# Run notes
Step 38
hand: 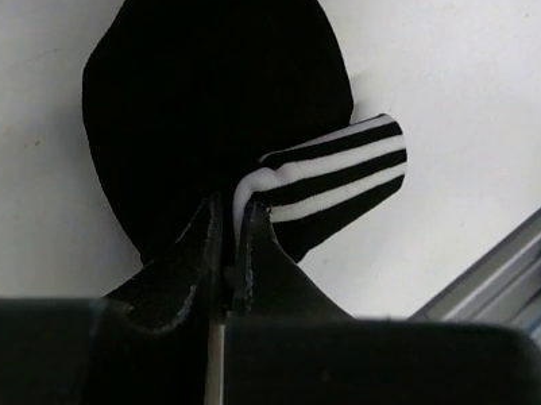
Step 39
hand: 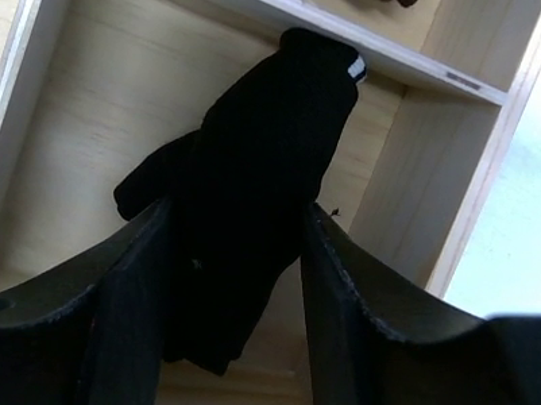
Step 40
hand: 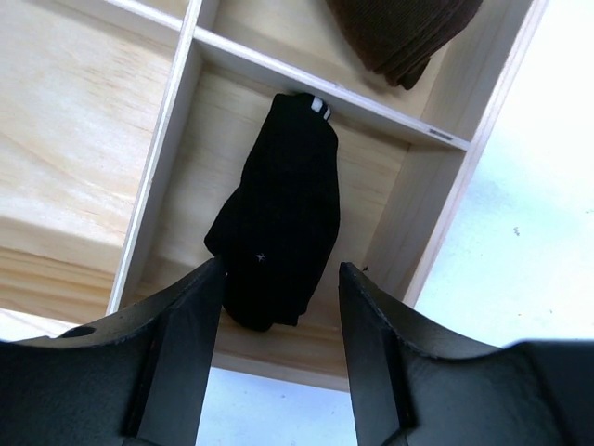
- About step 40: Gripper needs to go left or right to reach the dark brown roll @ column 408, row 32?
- Right.
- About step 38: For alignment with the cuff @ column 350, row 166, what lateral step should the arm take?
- Right 32 mm.
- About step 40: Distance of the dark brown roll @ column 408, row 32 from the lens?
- 122 mm.
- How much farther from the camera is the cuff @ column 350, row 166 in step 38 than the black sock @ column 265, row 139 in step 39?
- 23 mm.
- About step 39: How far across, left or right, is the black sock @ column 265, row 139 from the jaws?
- Right 7 mm.
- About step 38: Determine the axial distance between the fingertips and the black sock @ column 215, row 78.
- 23 mm.
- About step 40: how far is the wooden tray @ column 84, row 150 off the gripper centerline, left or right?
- Left 85 mm.
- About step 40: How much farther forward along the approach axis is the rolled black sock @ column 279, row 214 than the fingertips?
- 16 mm.
